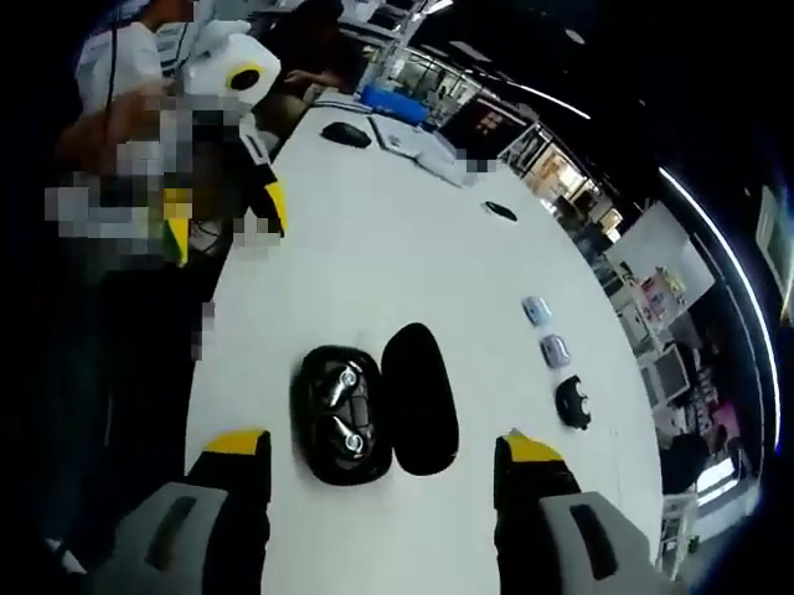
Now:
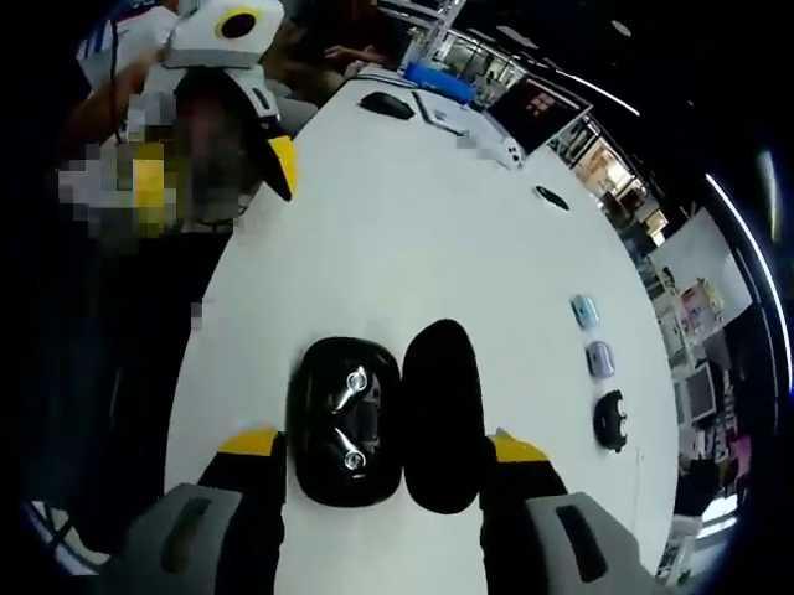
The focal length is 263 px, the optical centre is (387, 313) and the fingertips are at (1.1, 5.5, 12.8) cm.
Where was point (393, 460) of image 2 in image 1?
[384, 442]
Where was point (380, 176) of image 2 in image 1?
[346, 205]
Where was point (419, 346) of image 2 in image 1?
[394, 347]
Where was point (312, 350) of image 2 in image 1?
[308, 357]
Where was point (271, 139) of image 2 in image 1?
[267, 185]
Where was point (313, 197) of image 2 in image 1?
[294, 228]
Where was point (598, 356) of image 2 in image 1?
[552, 347]
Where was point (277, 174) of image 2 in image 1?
[273, 213]
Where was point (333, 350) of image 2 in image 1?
[325, 356]
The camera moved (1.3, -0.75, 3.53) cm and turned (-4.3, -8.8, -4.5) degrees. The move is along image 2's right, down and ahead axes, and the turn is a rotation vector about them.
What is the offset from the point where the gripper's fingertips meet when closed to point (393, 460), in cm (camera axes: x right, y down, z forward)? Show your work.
In image 1: (384, 442)
Lens distortion: too large to triangulate
Estimated depth ≈ 12.0 cm
Right of the camera ≈ 0.3 cm
Down from the camera ≈ 7.6 cm
Offset = (right, down, depth) − fingertips = (0.3, 7.6, 12.0) − (1.1, 5.5, 12.8) = (-0.8, 2.1, -0.8) cm
Is that point where the fingertips would close? no
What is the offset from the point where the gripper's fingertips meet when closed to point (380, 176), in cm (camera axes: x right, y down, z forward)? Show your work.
In image 1: (346, 205)
Lens distortion: too large to triangulate
Estimated depth ≈ 25.8 cm
Right of the camera ≈ -0.8 cm
Down from the camera ≈ -14.9 cm
Offset = (right, down, depth) − fingertips = (-0.8, -14.9, 25.8) − (1.1, 5.5, 12.8) = (-1.9, -20.4, 13.0) cm
Is that point where the fingertips would close? no
